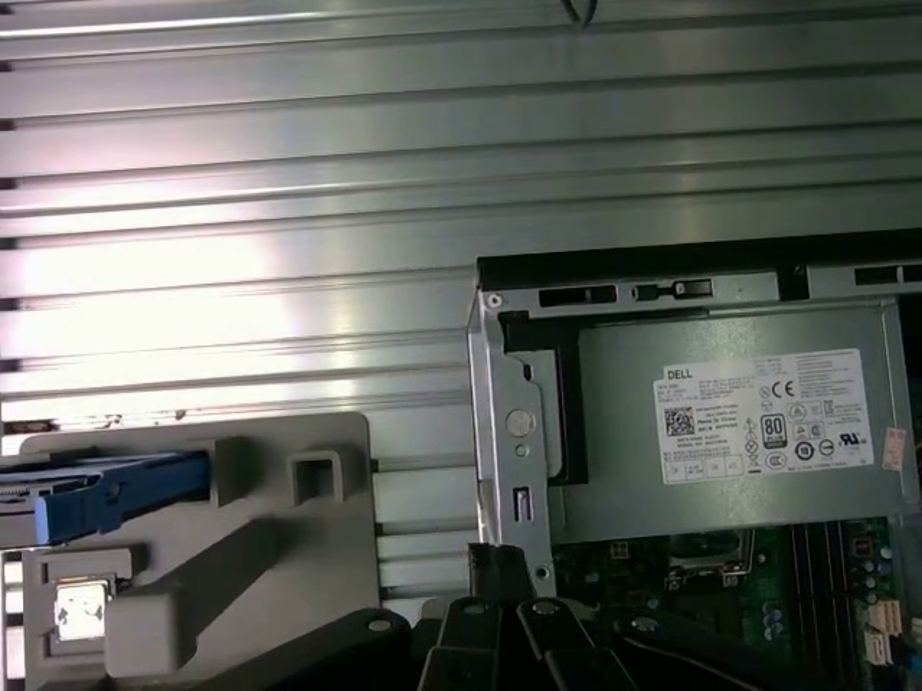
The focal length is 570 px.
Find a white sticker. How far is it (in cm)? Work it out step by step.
Location: (785, 413)
Edges: (658, 426), (866, 406)
Size in the image = sqrt((866 - 658)**2 + (426 - 406)**2) = 209 px
True size ~ 7.7 cm
Distance = focal length * true size / size in the image = 570 * 7.7 / 209 = 21.0 cm
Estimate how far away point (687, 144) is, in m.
0.37
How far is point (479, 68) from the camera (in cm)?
37.3
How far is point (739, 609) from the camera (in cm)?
33.7
